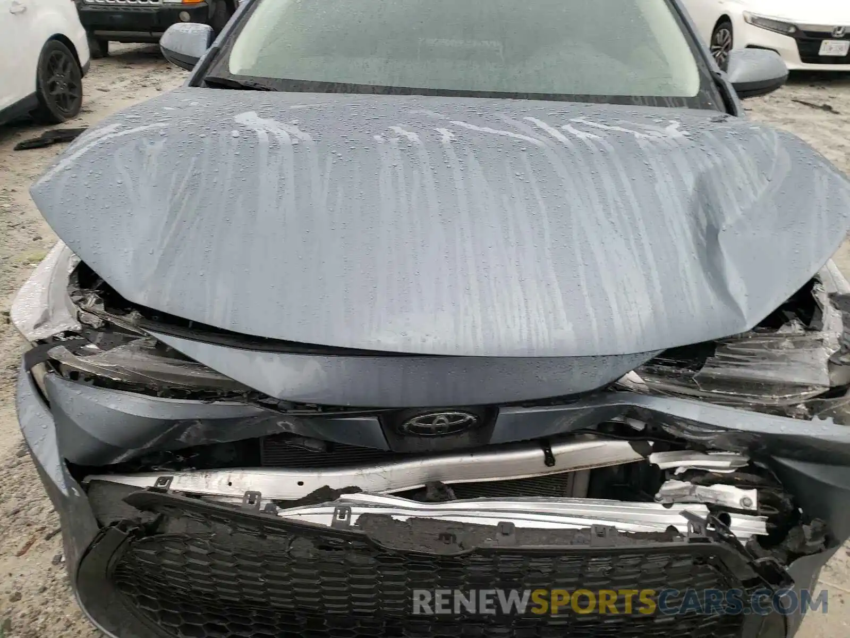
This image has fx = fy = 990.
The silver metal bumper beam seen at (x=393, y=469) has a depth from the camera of 1.9 m.
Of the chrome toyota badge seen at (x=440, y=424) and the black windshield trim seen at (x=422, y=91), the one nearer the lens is the chrome toyota badge.
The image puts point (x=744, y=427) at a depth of 1.8 m.
